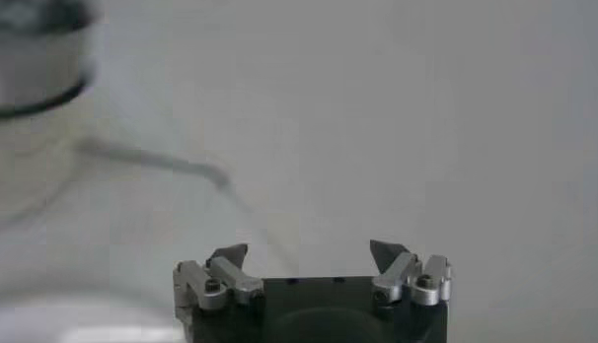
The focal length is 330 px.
Depth comparison of the spot at (543, 281) and the spot at (169, 34): the farther is the spot at (169, 34).
Depth comparison of the spot at (560, 42) and the spot at (478, 307): the farther is the spot at (478, 307).
Depth comparison of the spot at (142, 55) and the spot at (554, 282): the farther is the spot at (142, 55).
